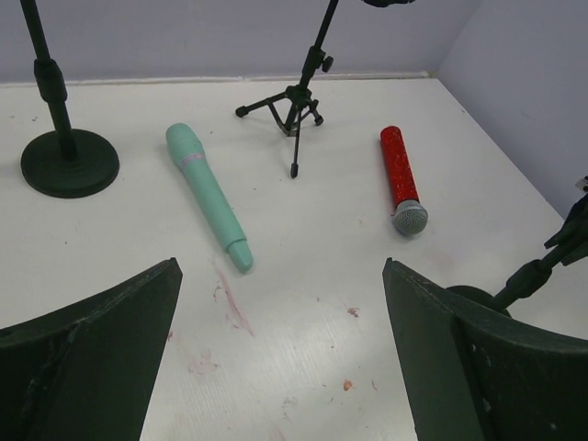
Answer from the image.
The camera is separated from the teal microphone at pixel (x=185, y=146) by 19in.
